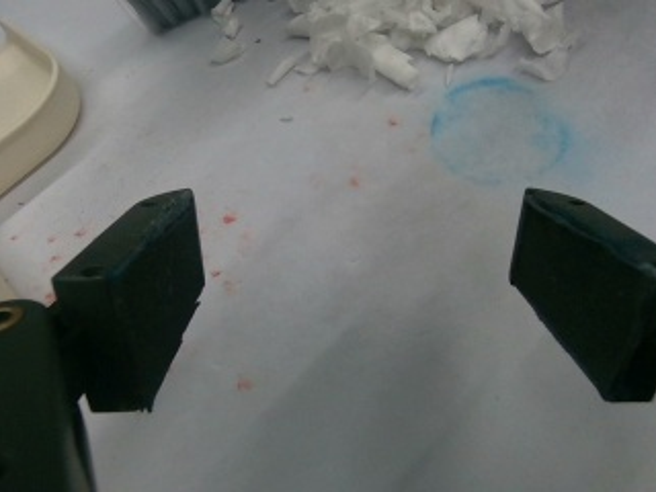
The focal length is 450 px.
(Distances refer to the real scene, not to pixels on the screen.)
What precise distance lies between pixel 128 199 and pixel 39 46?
9.4 cm

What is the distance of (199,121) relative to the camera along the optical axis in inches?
7.33

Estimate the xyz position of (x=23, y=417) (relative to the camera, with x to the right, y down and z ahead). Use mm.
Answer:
(-36, 21, 53)

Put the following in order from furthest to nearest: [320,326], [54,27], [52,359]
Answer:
1. [54,27]
2. [320,326]
3. [52,359]

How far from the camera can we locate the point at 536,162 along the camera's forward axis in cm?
14.5

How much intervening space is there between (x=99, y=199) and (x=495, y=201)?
0.147 metres

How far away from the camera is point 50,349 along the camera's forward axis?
64 mm

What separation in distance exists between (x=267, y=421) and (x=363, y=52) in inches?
5.63

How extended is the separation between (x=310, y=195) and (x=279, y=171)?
1.7 centimetres

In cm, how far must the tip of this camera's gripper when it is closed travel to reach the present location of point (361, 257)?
3.5

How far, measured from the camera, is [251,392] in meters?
0.127

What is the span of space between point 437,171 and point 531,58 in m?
0.063

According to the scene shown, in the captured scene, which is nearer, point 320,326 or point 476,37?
point 320,326

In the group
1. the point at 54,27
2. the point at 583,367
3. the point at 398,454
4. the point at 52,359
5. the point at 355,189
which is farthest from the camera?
the point at 54,27

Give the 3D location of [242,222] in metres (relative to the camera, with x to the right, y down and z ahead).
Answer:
(-0.030, -0.008, 0.156)

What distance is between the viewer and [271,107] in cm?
18.2

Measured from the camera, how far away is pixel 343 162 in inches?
6.32

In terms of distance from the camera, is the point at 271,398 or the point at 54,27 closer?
the point at 271,398

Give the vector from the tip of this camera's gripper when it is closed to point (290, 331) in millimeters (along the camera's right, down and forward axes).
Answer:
(-18, 30, 26)

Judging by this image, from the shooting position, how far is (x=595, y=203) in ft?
0.439

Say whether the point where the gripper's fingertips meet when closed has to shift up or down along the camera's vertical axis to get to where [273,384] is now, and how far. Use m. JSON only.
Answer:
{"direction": "down", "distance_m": 0.044}

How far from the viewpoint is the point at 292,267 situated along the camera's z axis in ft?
0.472

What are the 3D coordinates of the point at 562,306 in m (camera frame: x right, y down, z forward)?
(0.047, 0.012, 0.087)

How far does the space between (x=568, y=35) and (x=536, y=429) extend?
14.6cm

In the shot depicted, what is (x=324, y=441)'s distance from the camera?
0.117 metres

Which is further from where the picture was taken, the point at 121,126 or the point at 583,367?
the point at 121,126

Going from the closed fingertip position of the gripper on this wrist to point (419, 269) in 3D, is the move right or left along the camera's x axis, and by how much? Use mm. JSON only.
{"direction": "right", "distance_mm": 21}
